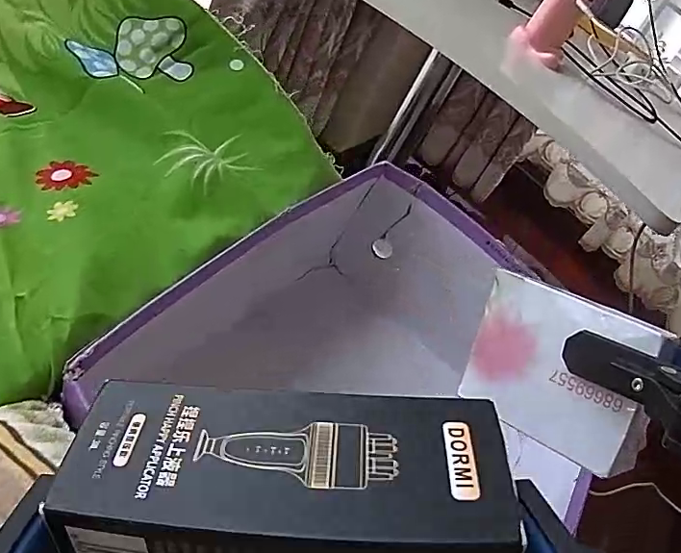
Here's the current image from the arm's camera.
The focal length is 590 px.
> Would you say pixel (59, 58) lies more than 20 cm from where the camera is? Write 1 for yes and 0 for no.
1
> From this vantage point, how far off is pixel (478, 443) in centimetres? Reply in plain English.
Approximately 10.5 cm.
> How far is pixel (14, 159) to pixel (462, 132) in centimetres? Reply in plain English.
My estimate is 136.1 cm.
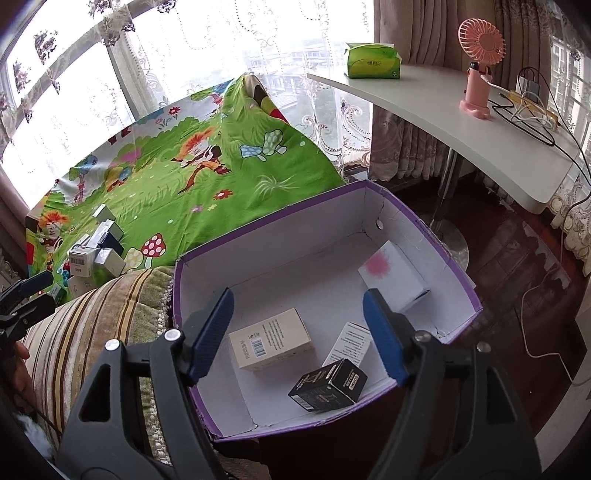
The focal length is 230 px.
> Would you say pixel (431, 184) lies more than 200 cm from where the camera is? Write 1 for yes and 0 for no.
0
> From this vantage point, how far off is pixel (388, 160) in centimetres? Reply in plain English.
Approximately 98.2 cm.
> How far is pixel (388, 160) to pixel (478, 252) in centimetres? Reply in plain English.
My estimate is 66.5 cm.
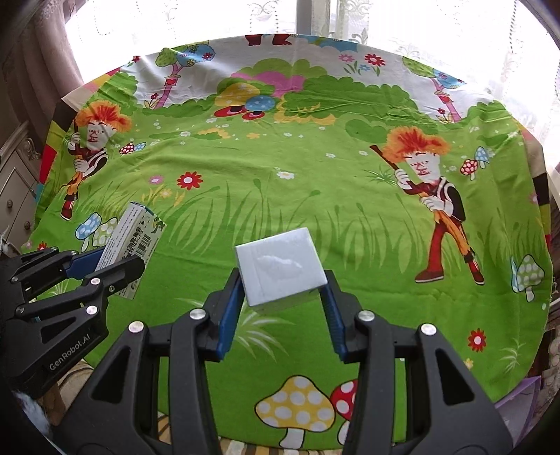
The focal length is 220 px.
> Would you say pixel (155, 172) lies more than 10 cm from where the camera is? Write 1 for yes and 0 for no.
1
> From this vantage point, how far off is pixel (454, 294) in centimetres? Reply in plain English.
Approximately 16.7 cm.
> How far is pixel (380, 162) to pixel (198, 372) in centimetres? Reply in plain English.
My estimate is 30.6 cm.
